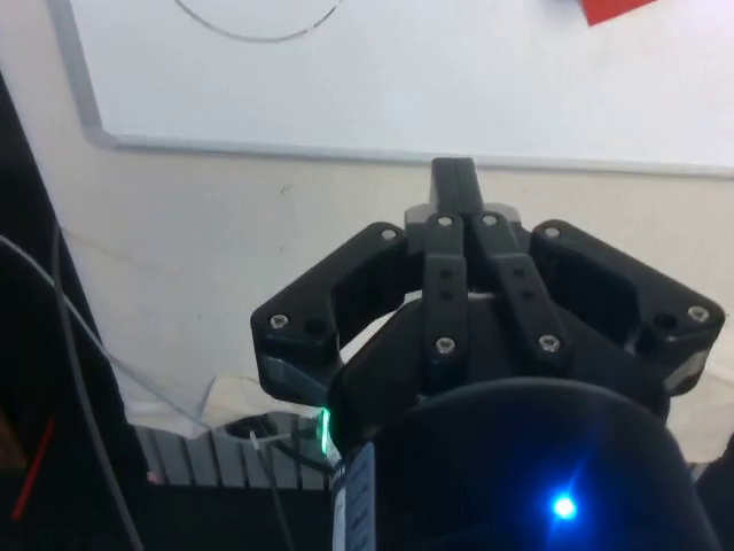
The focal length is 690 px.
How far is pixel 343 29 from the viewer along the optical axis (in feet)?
1.765

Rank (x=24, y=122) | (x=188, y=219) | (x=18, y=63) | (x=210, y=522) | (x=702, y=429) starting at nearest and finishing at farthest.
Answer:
(x=18, y=63) < (x=24, y=122) < (x=188, y=219) < (x=702, y=429) < (x=210, y=522)

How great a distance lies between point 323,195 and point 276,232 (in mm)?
70

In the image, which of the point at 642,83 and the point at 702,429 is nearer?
the point at 642,83

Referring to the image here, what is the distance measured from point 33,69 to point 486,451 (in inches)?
23.23

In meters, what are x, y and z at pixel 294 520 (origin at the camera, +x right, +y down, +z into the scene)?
(-0.115, 0.356, 1.072)

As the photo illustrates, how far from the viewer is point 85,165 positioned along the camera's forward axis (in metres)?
0.650

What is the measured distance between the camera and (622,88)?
1.866ft

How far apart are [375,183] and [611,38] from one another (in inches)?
9.05

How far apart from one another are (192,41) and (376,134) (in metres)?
0.166

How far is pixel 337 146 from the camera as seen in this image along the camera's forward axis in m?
0.615

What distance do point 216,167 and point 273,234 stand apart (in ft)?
0.314

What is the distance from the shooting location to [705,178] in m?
0.633

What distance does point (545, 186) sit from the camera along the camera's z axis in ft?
2.109

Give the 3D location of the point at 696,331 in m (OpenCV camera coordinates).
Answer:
(0.071, 0.009, 0.153)

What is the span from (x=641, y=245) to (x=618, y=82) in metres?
0.190

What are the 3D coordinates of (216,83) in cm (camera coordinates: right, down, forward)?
(-12.6, -16.8, 57.6)

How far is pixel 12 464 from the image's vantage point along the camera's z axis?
3.569ft

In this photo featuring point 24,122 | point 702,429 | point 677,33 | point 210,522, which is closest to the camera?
point 677,33

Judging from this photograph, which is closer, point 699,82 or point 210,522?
point 699,82

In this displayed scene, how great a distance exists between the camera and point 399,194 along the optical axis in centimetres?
65.6

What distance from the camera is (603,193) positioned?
2.125ft

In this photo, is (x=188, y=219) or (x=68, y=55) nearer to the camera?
(x=68, y=55)
